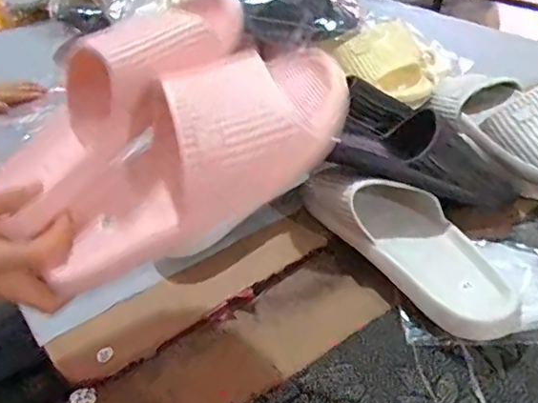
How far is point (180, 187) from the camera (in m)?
0.336
